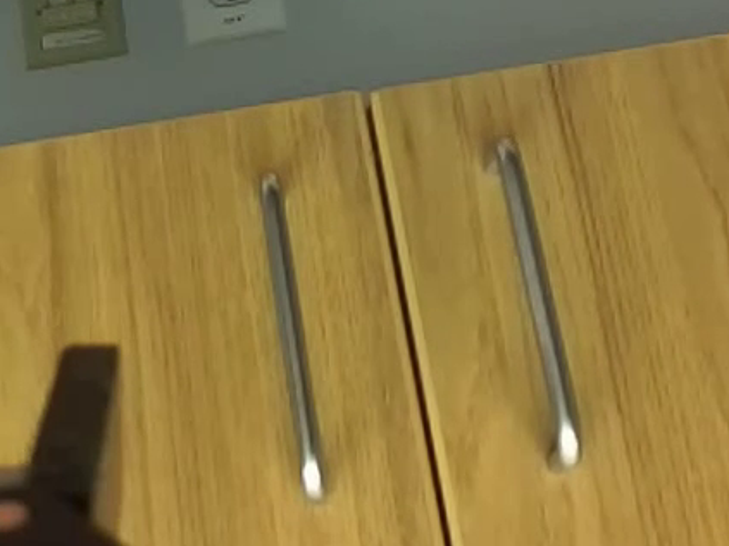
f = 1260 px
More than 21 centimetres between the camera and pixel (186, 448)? Yes.
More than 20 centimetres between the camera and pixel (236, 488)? Yes.
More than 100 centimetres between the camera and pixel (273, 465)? No.
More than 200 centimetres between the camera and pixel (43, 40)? No.
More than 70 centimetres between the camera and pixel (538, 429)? No.
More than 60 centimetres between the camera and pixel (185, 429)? No.
